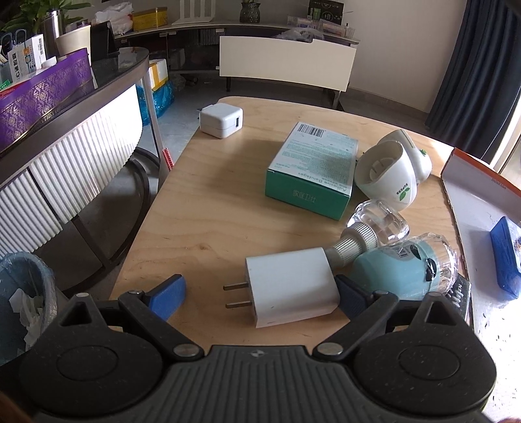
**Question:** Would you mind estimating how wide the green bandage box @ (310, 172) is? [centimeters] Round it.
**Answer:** Around 7 cm, I'd say.

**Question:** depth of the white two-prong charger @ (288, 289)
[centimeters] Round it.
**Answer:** I'd estimate 12 cm.

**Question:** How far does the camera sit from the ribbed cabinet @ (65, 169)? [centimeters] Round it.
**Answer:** I'd estimate 30 cm.

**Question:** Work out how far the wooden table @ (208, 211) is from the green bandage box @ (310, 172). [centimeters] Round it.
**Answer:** Somewhere around 9 cm.

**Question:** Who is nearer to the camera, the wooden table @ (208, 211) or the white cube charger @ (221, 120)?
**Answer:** Pretty sure it's the wooden table.

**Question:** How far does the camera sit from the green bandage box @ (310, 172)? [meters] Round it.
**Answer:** 0.19 m, roughly.

